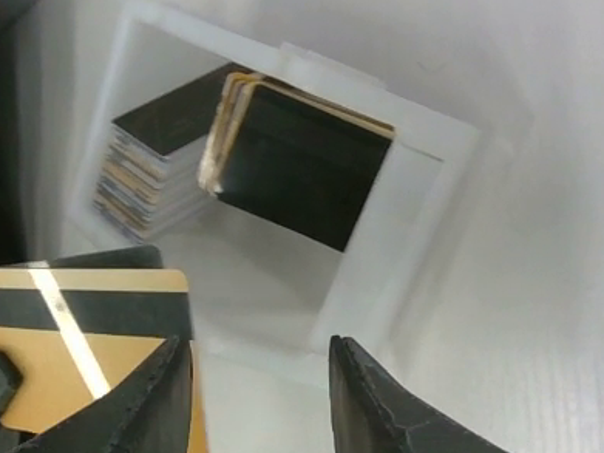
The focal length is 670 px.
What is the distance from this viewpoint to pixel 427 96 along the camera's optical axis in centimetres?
30.0

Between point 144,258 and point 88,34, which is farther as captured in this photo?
point 88,34

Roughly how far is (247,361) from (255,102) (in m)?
0.11

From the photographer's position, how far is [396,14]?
0.32 metres

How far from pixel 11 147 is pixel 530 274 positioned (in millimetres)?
471

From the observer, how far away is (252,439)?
35.4 centimetres

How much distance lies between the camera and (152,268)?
0.17 metres

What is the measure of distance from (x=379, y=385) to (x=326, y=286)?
0.713 ft

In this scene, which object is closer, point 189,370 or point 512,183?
point 189,370

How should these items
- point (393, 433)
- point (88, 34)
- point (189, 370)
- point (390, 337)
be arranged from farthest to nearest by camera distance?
point (88, 34)
point (390, 337)
point (189, 370)
point (393, 433)

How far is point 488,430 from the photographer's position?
0.27 m

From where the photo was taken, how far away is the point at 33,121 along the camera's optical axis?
55.2 cm

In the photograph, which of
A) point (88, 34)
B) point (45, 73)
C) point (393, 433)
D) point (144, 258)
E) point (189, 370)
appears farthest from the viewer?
point (45, 73)

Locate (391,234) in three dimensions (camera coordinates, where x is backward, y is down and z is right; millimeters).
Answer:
(-261, 3, 34)

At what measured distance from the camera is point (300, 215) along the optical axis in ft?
0.99

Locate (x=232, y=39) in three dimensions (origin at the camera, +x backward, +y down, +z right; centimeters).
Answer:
(-27.2, -7.4, -2.8)

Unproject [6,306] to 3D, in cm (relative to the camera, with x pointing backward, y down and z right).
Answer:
(-20.0, 2.5, -9.2)

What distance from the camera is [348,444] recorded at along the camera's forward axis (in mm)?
111

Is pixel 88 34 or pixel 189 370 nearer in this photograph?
pixel 189 370

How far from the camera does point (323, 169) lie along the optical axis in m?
0.30

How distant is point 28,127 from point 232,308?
0.36m

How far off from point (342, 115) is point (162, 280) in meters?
0.14

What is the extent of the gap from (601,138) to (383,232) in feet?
0.28
